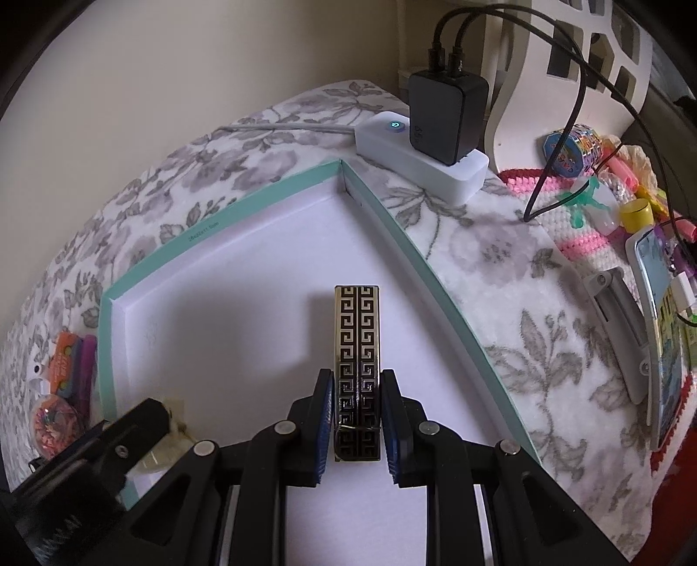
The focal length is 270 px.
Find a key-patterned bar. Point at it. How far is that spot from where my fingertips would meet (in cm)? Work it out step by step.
Where the fingertips would meet: pixel (355, 380), depth ≈ 12.9 cm
Key-patterned bar: pixel (356, 348), depth ≈ 11.4 cm
Forward = object depth − fingertip depth = 11.4 − 12.9 = -1.5 cm
Right of the fingertips ≈ 0.0 cm
Down from the fingertips ≈ -1.9 cm
Distance = √(forward² + right² + down²) = √((-1.5)² + 0.0² + (-1.9)²) = 2.4 cm
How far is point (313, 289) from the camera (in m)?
0.164
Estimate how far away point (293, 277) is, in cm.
16.9
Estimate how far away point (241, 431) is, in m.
0.132
